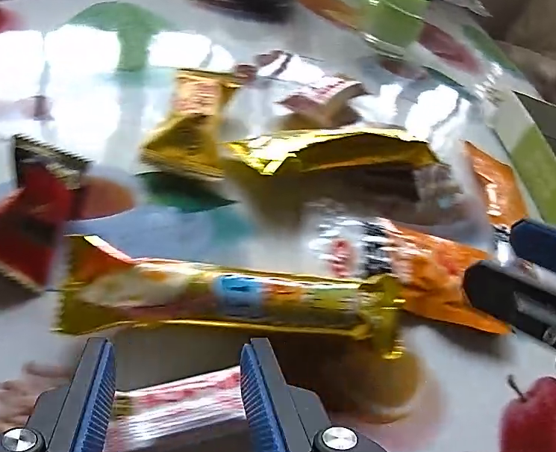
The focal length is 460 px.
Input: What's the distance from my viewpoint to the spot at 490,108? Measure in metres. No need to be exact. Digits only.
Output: 0.38
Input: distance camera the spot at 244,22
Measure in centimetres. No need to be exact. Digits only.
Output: 32
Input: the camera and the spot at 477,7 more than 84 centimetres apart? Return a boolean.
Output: false
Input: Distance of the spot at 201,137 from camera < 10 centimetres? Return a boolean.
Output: false
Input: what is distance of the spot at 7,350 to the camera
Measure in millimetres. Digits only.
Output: 137
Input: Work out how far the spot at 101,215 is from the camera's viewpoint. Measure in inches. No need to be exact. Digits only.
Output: 7
